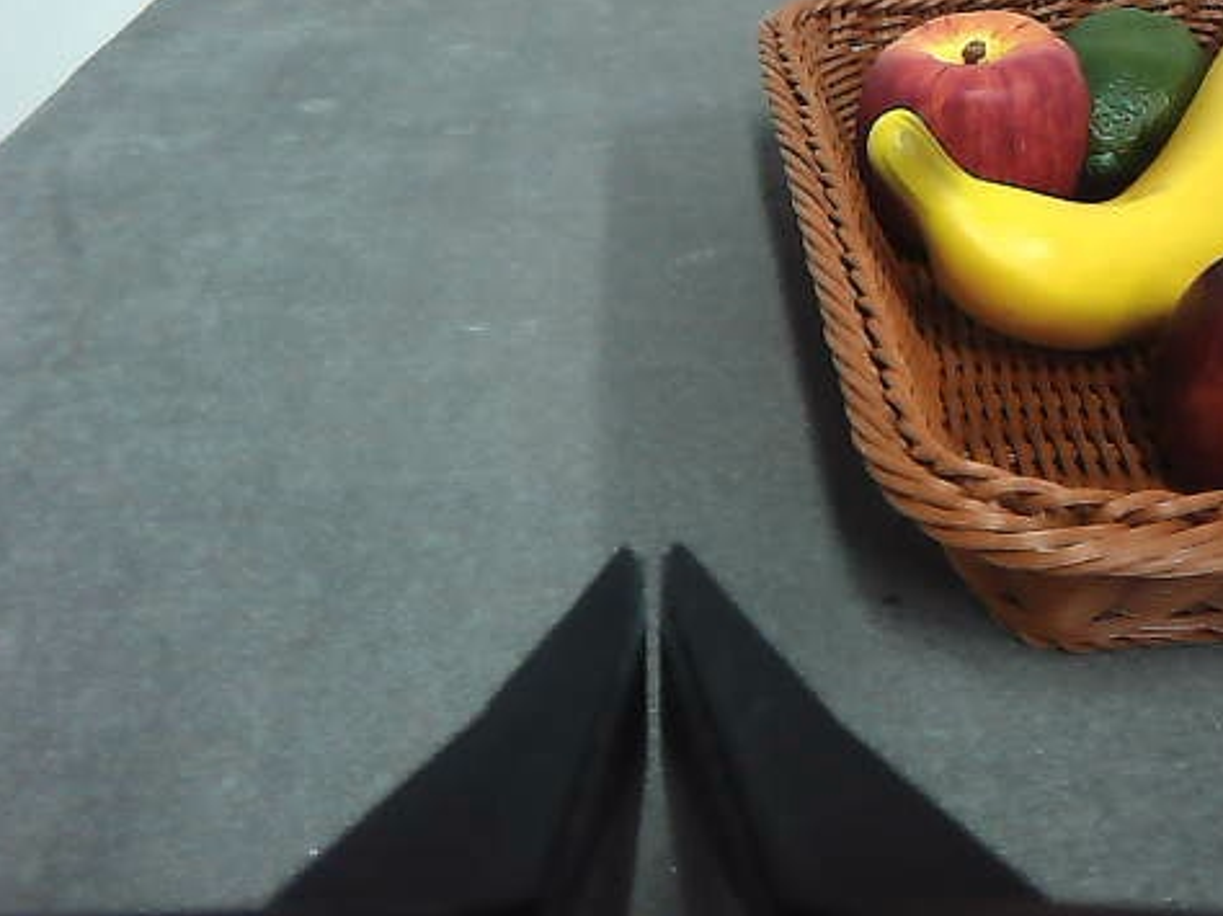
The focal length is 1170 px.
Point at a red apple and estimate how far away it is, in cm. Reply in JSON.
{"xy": [986, 78], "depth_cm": 33.5}
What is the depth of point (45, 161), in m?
0.48
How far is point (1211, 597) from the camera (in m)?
0.23
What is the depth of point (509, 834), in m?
0.07
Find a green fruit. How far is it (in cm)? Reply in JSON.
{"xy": [1141, 55], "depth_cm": 38.0}
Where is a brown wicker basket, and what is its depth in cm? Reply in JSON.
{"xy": [1004, 442], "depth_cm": 30.0}
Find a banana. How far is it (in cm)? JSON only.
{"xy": [1074, 274], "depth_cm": 29.6}
